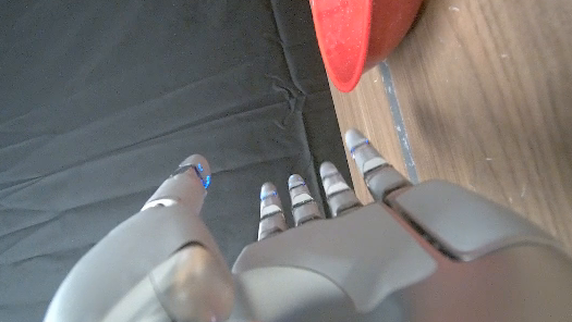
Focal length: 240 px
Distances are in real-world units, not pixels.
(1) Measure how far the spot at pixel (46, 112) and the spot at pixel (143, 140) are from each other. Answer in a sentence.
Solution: The Euclidean distance from the spot at pixel (46, 112) to the spot at pixel (143, 140) measures 27.0 centimetres.
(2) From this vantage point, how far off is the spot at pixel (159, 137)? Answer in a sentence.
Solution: Relative to the camera, the spot at pixel (159, 137) sits at a depth of 51.9 centimetres.
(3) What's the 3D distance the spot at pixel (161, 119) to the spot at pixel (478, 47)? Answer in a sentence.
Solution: The real-world distance between the spot at pixel (161, 119) and the spot at pixel (478, 47) is approximately 54.4 centimetres.
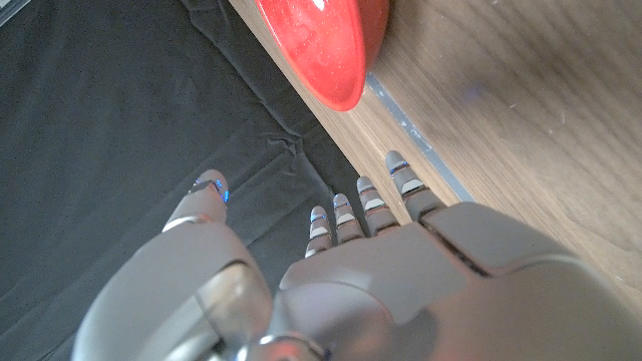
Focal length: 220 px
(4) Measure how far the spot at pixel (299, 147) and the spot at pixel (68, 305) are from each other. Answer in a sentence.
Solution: The Euclidean distance from the spot at pixel (299, 147) to the spot at pixel (68, 305) measures 55.9 centimetres.
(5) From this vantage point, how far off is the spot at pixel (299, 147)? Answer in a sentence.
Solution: Relative to the camera, the spot at pixel (299, 147) sits at a depth of 48.8 centimetres.
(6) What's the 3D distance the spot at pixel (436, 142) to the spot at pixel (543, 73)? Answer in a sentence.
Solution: The real-world distance between the spot at pixel (436, 142) and the spot at pixel (543, 73) is approximately 9.9 centimetres.
